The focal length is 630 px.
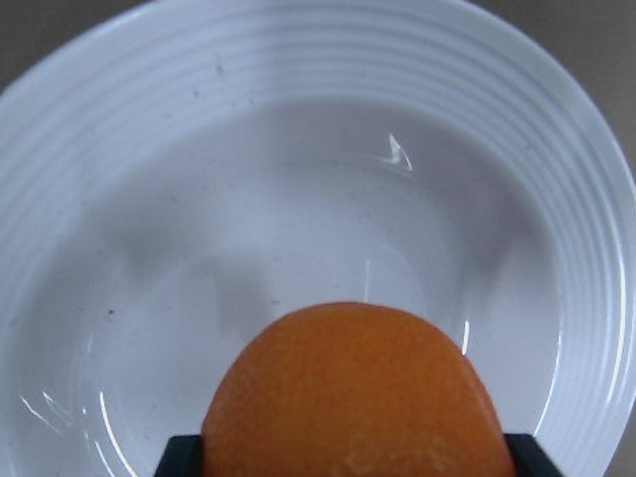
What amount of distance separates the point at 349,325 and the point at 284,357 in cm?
1.8

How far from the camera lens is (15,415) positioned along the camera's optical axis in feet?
0.56

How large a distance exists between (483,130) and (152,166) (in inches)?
3.72

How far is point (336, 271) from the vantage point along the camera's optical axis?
19.8cm

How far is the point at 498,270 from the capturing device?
0.21m

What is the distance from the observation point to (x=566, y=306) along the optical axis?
0.697 feet

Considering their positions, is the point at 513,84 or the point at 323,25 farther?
the point at 513,84

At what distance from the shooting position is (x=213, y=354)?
0.626 ft

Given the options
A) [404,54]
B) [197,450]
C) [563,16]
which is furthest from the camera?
[563,16]

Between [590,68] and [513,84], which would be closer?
[513,84]

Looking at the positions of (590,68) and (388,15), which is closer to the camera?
(388,15)

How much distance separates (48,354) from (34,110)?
0.229 feet

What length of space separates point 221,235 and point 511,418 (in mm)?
120

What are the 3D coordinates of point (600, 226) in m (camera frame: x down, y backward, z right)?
(-0.004, -0.203, 0.090)

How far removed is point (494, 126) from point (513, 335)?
75mm

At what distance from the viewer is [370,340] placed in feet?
0.49

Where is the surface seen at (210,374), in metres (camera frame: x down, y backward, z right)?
(0.042, -0.193, -0.033)

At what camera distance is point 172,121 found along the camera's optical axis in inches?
6.25

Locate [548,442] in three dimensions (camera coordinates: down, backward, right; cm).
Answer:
(7.1, -22.1, 8.0)

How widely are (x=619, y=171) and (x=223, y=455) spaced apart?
0.15 metres

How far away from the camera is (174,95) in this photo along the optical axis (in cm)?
15.4

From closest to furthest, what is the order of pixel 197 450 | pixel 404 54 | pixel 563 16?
pixel 197 450 < pixel 404 54 < pixel 563 16

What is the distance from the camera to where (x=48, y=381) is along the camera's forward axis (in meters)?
0.17
